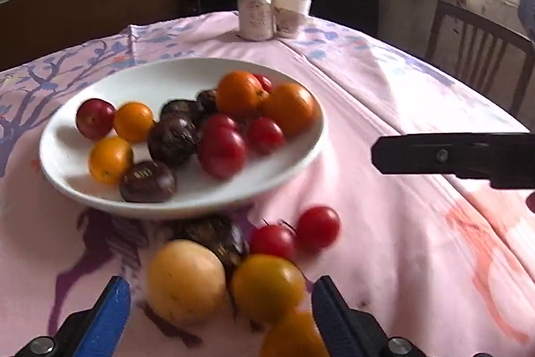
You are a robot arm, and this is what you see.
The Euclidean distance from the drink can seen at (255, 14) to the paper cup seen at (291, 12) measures 6.6 centimetres.
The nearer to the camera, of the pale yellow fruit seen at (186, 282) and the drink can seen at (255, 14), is the pale yellow fruit.
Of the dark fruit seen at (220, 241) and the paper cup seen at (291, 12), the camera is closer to the dark fruit.
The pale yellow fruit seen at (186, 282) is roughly 4.1 centimetres across.
